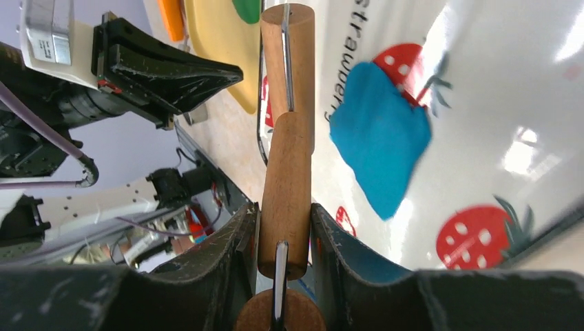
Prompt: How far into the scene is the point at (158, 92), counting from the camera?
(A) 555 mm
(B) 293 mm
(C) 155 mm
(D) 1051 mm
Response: B

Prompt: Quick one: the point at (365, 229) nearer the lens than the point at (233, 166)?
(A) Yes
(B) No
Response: A

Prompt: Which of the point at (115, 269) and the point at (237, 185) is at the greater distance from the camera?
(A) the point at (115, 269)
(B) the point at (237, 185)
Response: B

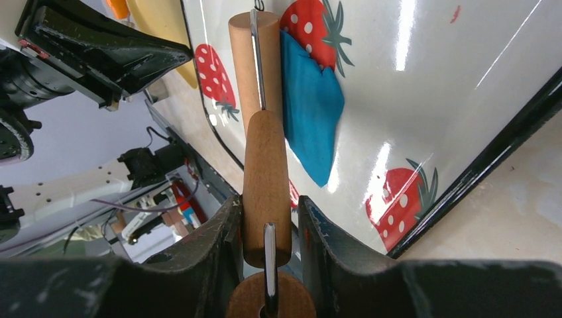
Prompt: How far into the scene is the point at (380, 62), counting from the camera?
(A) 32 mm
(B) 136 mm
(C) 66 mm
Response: B

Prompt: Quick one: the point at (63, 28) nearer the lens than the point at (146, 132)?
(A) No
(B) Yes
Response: B

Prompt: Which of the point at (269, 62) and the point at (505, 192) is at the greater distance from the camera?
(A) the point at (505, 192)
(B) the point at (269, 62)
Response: B

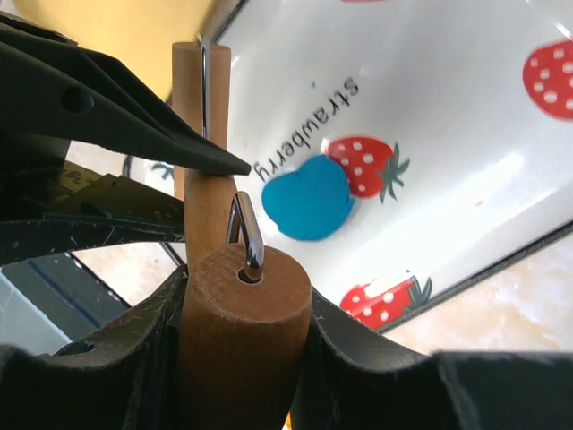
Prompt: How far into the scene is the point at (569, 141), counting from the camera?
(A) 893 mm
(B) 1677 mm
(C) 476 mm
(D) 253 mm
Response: D

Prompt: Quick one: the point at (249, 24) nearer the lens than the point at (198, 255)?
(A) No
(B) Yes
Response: A

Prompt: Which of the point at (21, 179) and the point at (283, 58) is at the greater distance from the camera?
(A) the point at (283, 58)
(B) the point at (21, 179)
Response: A

